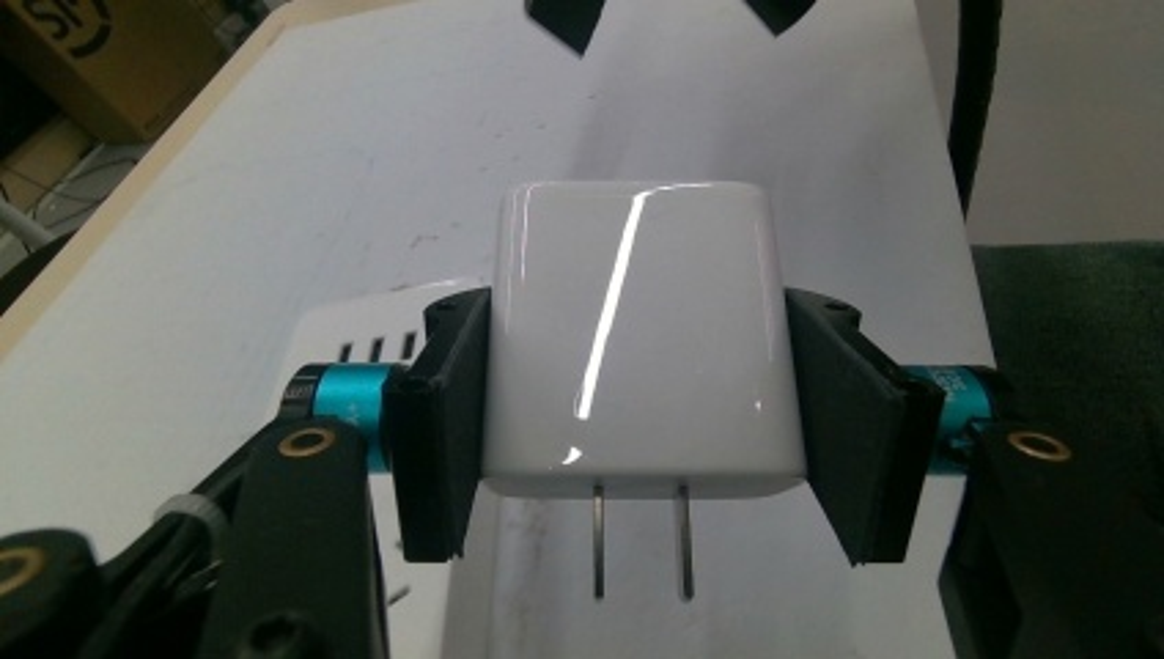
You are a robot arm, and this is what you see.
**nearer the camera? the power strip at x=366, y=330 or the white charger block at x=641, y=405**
The white charger block is the nearer one.

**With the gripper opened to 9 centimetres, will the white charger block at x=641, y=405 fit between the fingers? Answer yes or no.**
yes

